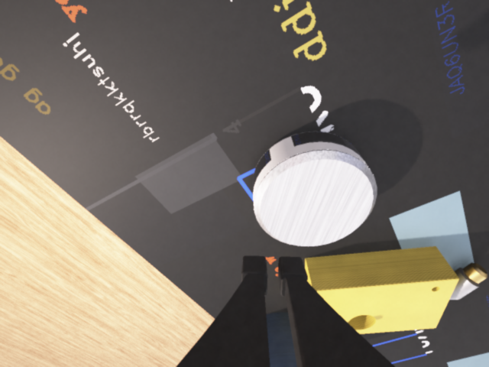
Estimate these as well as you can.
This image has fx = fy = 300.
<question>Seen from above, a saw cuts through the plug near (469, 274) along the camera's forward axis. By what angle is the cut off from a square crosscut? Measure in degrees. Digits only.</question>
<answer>63</answer>
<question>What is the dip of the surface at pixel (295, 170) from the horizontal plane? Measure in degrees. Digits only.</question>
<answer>1</answer>
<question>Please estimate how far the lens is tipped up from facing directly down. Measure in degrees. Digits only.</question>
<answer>35</answer>
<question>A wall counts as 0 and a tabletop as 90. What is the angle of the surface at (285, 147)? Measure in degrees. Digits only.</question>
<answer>0</answer>
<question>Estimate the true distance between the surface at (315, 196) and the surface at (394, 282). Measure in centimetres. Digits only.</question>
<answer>12</answer>
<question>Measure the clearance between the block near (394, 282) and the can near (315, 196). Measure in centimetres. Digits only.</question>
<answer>5</answer>
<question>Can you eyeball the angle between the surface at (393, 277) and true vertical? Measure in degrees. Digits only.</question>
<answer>0</answer>
